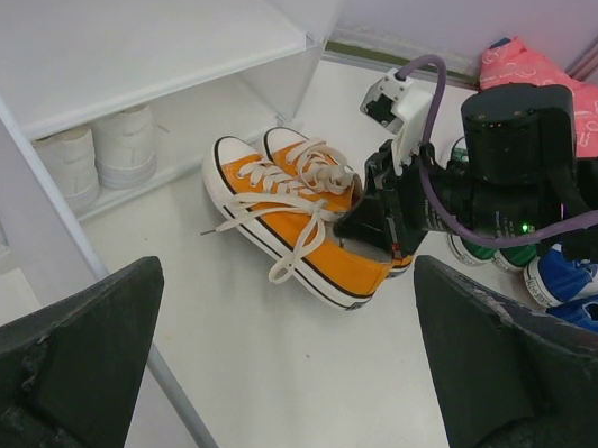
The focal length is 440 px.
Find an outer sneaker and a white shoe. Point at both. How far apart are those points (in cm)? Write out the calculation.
Outer sneaker: at (273, 209), depth ≈ 44.5 cm
White shoe: at (125, 154), depth ≈ 48.2 cm
Difference in the image plane ≈ 17.6 cm
Depth difference = 48.2 - 44.5 = 3.7 cm
Total distance = sqrt(difference in the image plane^2 + depth difference^2) = sqrt(17.6^2 + 3.7^2) = 18.0 cm
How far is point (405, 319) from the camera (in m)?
0.564
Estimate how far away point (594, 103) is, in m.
0.864
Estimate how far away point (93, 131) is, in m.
0.463
